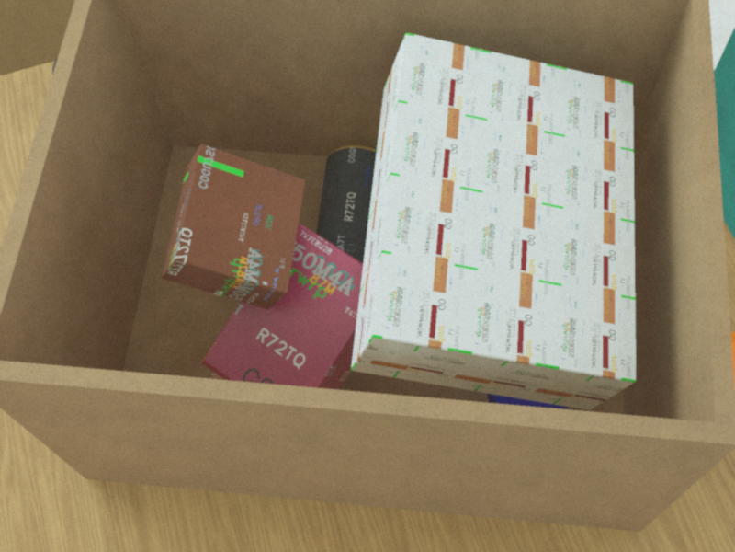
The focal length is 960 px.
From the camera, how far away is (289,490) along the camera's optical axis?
2.208 feet

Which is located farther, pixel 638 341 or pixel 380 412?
pixel 638 341

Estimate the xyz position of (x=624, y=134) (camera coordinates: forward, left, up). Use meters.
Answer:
(0.616, -0.164, 0.090)

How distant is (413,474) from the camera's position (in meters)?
0.60

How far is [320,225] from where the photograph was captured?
74.3cm

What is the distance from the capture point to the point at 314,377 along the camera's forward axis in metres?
0.61

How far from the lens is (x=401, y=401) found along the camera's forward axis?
495 millimetres

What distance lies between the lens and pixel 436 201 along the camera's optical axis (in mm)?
569

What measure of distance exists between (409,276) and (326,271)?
8.8 centimetres

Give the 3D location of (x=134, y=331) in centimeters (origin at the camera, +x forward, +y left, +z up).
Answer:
(75.3, 18.2, -4.3)

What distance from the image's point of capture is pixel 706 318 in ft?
1.69

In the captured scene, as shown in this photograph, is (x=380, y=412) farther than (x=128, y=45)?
No

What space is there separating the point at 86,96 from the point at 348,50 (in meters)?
0.19

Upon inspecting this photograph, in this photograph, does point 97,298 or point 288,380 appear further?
point 97,298

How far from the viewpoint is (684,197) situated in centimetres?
58.3

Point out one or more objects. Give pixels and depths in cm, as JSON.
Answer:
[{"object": "box", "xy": [501, 228], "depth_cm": 57.1}]

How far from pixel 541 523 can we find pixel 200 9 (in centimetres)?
43.1

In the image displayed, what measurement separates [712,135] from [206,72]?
1.217 ft
